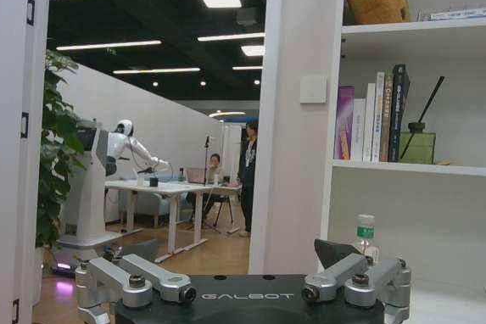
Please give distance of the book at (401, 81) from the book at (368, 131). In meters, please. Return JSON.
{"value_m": 0.150}

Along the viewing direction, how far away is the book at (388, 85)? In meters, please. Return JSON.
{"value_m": 0.871}

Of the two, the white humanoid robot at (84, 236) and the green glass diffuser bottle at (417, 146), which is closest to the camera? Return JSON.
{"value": "green glass diffuser bottle"}

